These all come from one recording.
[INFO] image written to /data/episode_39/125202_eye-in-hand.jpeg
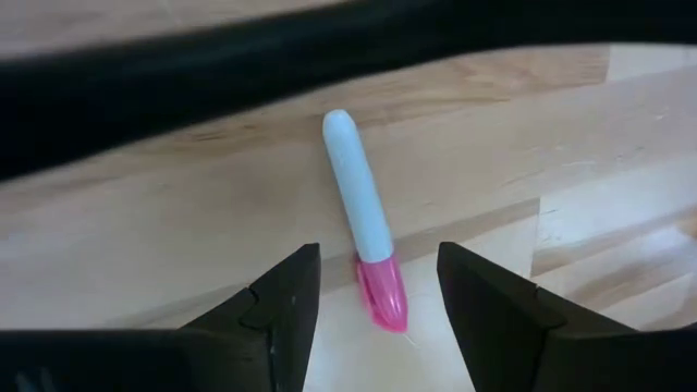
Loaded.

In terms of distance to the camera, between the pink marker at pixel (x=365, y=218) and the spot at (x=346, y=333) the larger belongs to the spot at (x=346, y=333).
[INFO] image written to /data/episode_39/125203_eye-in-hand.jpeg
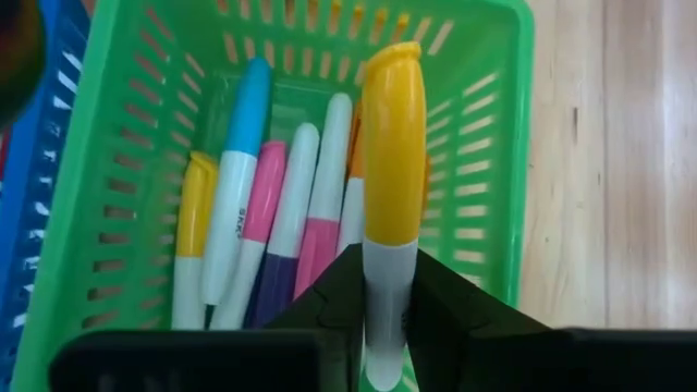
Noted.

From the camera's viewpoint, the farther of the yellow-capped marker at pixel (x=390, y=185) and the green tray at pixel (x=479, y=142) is the green tray.
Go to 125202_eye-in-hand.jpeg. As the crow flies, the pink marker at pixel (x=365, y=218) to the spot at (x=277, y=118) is 42 millimeters.
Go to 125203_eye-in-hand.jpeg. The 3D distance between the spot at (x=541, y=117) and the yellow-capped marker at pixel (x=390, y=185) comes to 129 millimeters.
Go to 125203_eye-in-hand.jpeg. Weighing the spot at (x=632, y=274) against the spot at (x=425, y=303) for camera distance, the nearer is the spot at (x=425, y=303).
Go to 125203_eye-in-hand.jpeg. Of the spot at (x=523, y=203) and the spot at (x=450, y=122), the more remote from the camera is the spot at (x=450, y=122).
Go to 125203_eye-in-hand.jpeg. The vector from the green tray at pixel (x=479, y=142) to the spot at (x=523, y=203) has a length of 25 millimeters.
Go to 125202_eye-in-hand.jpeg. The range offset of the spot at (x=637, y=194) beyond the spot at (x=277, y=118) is 72 millimeters.
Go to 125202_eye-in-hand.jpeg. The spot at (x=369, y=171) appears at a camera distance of 113 millimeters.
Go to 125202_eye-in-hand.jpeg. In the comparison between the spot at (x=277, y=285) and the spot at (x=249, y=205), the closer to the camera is the spot at (x=277, y=285).
